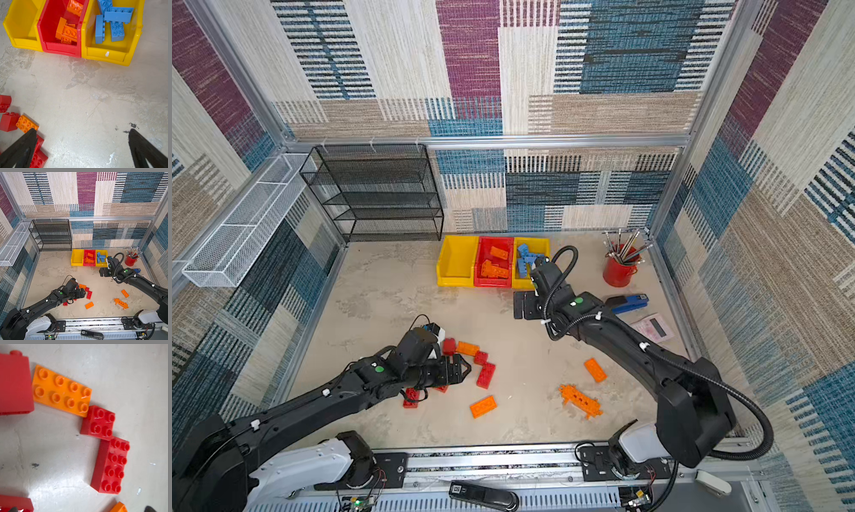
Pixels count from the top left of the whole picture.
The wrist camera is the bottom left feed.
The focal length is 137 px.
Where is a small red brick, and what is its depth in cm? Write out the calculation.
Location: (98, 422)
Edge pixels: (83, 418), (113, 425)
Apparent size = √((113 − 83)² + (425 − 418)²) = 31 px
Real size ≈ 3.6 cm
Depth = focal length × real size / apparent size = 137 × 3.6 / 31 = 15.9 cm
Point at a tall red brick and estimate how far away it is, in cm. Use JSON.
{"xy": [7, 384], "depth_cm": 9.9}
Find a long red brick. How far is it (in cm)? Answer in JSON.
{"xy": [112, 464], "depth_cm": 16.5}
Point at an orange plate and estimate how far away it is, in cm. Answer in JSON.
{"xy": [62, 391], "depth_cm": 14.1}
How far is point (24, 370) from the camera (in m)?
0.104
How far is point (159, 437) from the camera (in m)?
0.236
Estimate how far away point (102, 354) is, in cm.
17.3
